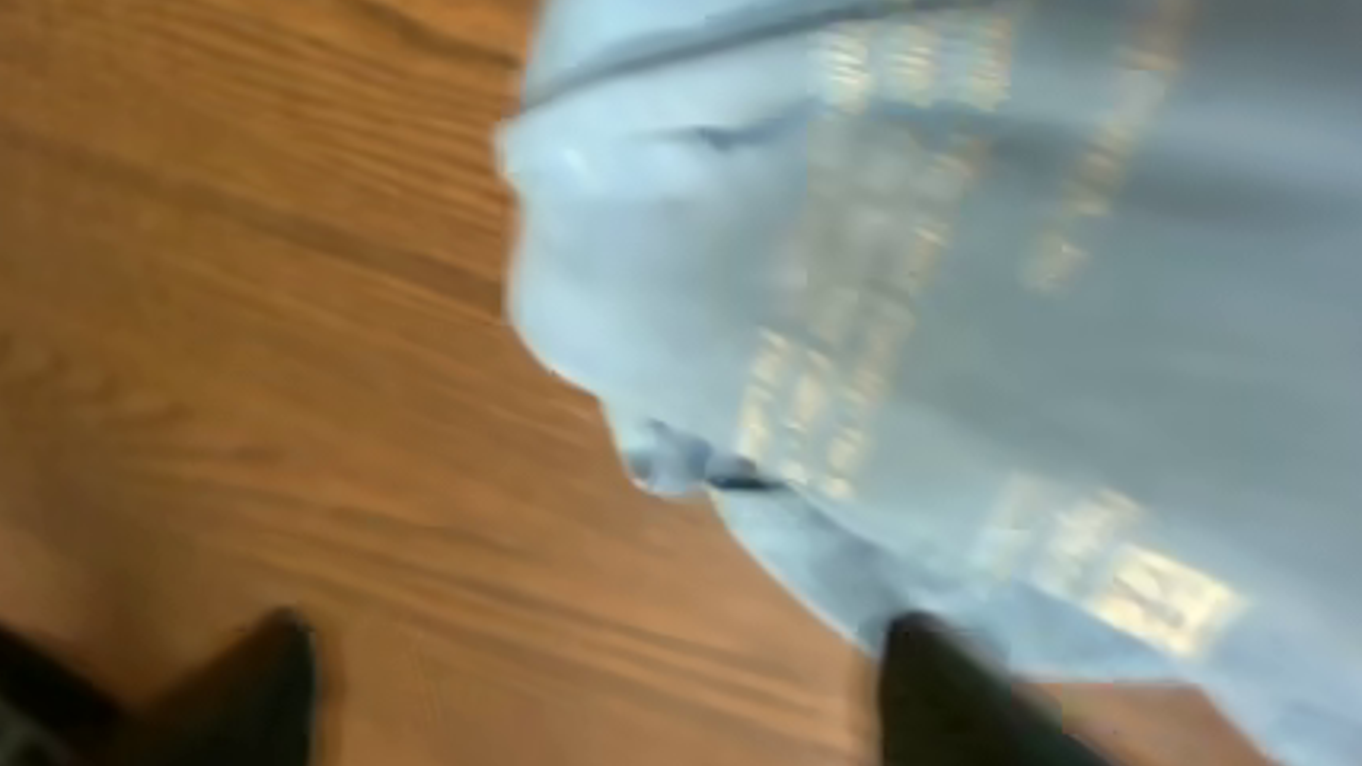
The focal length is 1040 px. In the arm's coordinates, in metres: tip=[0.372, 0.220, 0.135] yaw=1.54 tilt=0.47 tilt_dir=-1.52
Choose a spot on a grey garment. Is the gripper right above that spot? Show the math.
Grey garment: pixel (1060, 142)
Where the gripper would land: (913, 181)
Gap right in the image ≈ 0.025 m
Gap up in the image ≈ 0.011 m
Image right, in the arm's axes = (cos(yaw), sin(yaw)) = (cos(1.54), sin(1.54)) = (0.031, 1.000)
Image up, in the arm's axes = (-sin(yaw), cos(yaw)) = (-1.000, 0.031)
Move = gap right · image right + gap up · image up = 0.025 · (0.031, 1.000) + 0.011 · (-1.000, 0.031) = (-0.010, 0.025) m
Target = tip + move = (0.372, 0.220) + (-0.010, 0.025) = (0.362, 0.245) m
Distance to move = √((-0.010)² + 0.025²) = 0.027 m
Lined up (within 0.02 m)? 0.027 ≥ 0.02, so no
